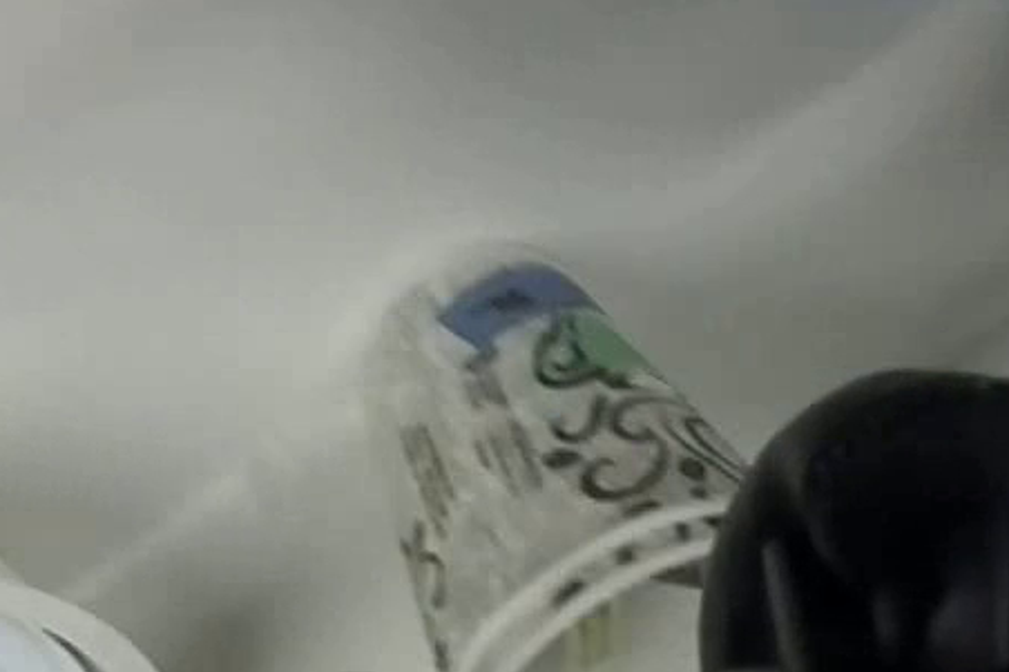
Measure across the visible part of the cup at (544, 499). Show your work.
Physical size ≈ 7.4 cm
Edge pixels: (400, 534), (736, 453)
Apparent size = √((736 − 400)² + (534 − 453)²) = 346 px
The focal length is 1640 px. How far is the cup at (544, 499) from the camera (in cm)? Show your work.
Distance from the camera = focal length × physical size / apparent size = 1640 × 7.4 / 346 = 35.1 cm
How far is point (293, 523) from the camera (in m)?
0.43
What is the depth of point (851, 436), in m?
0.16
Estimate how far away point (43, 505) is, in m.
0.39
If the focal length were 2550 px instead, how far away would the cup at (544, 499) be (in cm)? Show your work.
Distance from the camera = focal length × physical size / apparent size = 2550 × 7.4 / 346 = 54.5 cm
